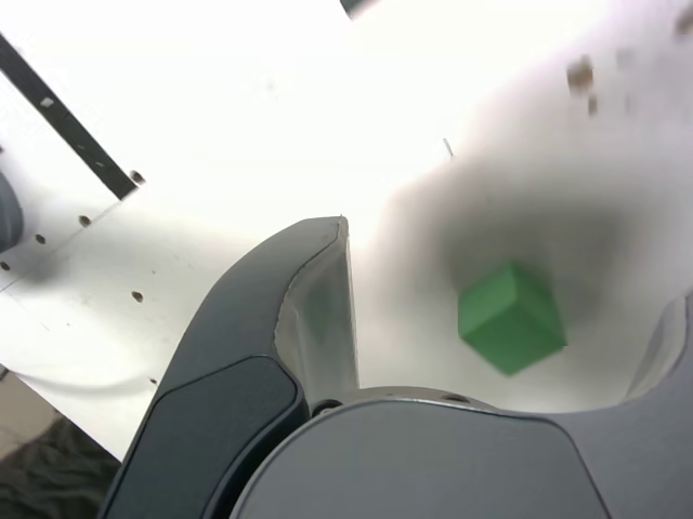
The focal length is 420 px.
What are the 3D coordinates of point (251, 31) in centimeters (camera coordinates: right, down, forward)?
(-4.5, -11.2, 20.7)

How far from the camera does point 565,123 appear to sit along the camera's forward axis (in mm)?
198

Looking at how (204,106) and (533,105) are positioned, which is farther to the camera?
(204,106)

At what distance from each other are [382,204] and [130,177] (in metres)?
0.162

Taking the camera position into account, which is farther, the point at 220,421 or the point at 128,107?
the point at 128,107

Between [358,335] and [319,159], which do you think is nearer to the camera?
[319,159]

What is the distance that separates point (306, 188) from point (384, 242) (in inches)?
2.21

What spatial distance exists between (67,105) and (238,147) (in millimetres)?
109

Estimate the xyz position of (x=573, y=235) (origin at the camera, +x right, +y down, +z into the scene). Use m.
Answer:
(0.124, -0.013, 0.226)

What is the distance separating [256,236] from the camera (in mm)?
272

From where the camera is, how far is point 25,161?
27.9cm

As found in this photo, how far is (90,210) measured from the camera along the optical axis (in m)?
0.290

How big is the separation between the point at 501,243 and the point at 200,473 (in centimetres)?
21.3

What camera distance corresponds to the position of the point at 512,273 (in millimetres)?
232

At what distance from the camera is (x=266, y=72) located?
21.5 centimetres

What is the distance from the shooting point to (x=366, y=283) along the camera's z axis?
0.273 meters

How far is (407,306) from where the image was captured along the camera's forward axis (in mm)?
275

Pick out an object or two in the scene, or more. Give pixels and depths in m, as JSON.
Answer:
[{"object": "green cube", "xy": [509, 316], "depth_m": 0.214}]
